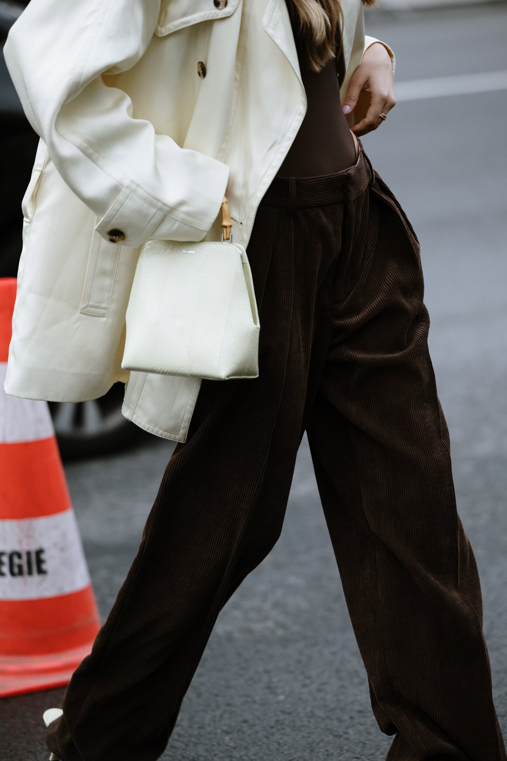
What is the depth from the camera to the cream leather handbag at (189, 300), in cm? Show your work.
Opposite edges: (224, 198), (224, 380)
Physical size parallel to the image plane ≈ 27.3 cm
Size in the image = 380 - 198 = 182 px
Focal length ≈ 4150 px
Distance = focal length × physical size / size in the image = 4150 × 27.3 / 182 = 622.5 cm
